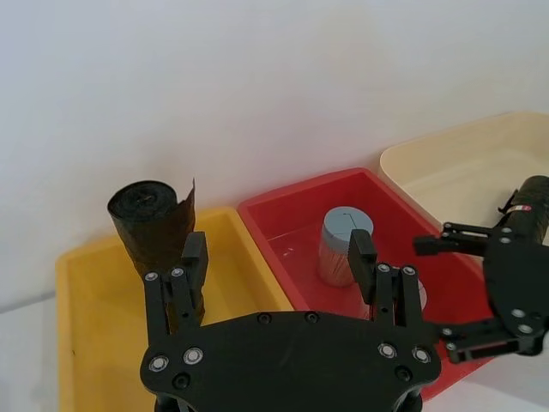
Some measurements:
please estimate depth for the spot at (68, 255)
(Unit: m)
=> roughly 0.324 m
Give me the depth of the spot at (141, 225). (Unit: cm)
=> roughly 23.0 cm
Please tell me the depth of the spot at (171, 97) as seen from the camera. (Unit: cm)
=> roughly 30.2 cm
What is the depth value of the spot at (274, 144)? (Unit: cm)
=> roughly 38.2 cm
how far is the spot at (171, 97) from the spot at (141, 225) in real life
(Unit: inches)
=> roughly 5.2 in
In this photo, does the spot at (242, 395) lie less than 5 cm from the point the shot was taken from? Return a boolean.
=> false
